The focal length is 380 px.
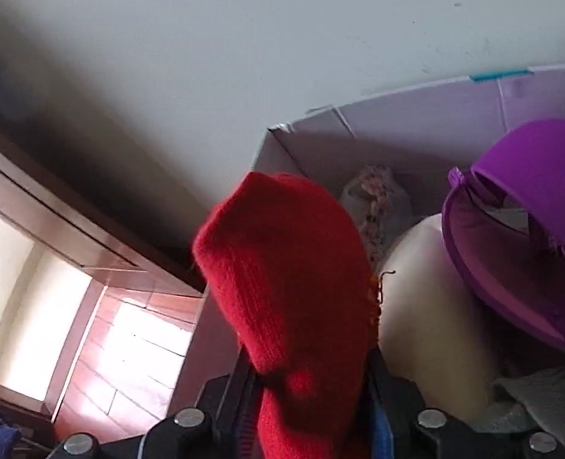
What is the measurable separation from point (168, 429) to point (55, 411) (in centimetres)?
184.9

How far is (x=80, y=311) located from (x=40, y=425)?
0.621 metres

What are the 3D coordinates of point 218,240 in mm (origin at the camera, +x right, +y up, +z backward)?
(-17, -3, -100)

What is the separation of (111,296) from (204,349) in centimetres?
149.9

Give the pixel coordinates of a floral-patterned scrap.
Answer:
[375, 198]

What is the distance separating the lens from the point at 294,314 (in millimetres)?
96

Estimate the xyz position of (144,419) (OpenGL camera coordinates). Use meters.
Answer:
(-0.464, -0.614, -1.052)

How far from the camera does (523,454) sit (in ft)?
0.178

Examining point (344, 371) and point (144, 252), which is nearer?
point (344, 371)

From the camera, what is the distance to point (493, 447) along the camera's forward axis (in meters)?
0.061

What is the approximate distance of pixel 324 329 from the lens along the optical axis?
9.7cm

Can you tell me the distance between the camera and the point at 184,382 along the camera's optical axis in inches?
9.31

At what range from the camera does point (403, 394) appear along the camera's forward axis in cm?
8.4

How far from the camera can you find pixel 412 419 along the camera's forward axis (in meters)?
0.073

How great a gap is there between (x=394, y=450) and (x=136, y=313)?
1.464 metres

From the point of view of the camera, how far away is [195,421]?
75 mm

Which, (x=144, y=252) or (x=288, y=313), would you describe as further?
(x=144, y=252)
